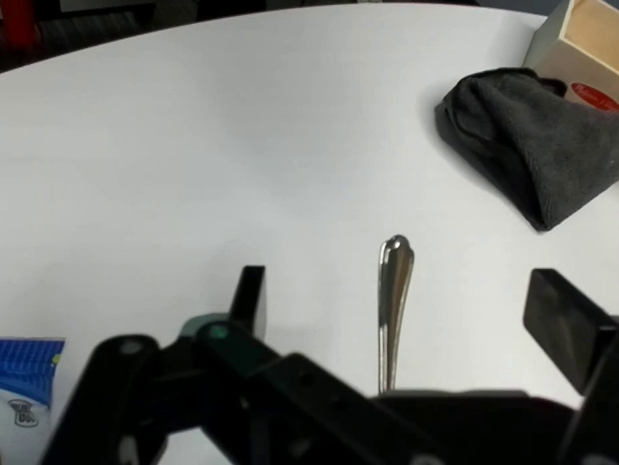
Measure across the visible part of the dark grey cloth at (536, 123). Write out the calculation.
Real size ≈ 13.6 cm
Opposite edges: (487, 71), (601, 191)
Size in pixels = √((601 − 487)² + (191 − 71)²) = 166 px
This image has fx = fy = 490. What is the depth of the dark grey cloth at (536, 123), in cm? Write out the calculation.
Distance from the camera = focal length × real size ÷ size in pixels = 490 × 13.6 ÷ 166 = 40.1 cm
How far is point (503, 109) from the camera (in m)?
0.379
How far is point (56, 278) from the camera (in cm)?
24.9
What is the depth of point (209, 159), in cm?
31.9
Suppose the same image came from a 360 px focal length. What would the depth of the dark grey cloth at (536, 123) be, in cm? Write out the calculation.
Distance from the camera = focal length × real size ÷ size in pixels = 360 × 13.6 ÷ 166 = 29.5 cm
